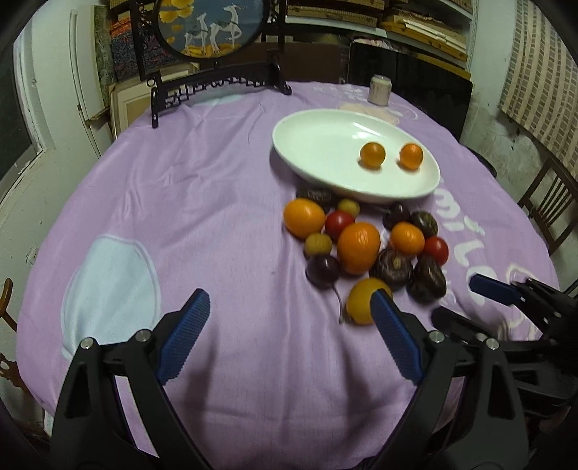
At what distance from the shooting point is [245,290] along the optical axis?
0.584 ft

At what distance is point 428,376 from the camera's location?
0.157 feet

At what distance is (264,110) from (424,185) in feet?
1.19

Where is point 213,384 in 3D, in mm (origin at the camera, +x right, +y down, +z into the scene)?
(-53, 108, 121)

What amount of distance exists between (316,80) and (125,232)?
4.198 ft

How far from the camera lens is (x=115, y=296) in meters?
0.15

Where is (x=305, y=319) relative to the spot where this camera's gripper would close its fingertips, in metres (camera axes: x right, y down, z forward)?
(0.013, 0.035, 0.032)

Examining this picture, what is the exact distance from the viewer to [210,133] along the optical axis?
0.36m

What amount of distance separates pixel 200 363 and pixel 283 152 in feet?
0.83

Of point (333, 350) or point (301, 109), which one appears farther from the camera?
point (301, 109)

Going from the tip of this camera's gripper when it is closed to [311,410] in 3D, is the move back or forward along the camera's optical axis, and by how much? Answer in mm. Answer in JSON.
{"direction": "back", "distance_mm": 19}

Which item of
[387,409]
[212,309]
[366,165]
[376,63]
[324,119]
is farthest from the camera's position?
[376,63]

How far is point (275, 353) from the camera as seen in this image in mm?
143

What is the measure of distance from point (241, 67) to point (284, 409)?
689mm

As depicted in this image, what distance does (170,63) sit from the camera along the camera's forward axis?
34.30 inches

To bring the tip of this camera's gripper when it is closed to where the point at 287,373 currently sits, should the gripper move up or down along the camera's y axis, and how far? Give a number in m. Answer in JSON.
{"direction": "down", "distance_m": 0.065}

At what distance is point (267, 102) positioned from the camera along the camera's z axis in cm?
48.8

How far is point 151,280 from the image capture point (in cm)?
17.2

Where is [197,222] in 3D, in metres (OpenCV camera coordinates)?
(-0.097, -0.008, 0.221)

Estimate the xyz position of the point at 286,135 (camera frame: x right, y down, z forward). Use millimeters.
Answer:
(-4, -143, 316)

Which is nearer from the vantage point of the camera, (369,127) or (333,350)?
(333,350)

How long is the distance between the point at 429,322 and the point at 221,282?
189 mm

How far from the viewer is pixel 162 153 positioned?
0.32 m

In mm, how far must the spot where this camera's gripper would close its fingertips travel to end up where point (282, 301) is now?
49

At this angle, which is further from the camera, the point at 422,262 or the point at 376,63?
the point at 376,63

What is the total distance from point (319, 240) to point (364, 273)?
5.2cm

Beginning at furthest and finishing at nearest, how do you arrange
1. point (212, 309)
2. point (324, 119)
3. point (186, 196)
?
1. point (324, 119)
2. point (186, 196)
3. point (212, 309)
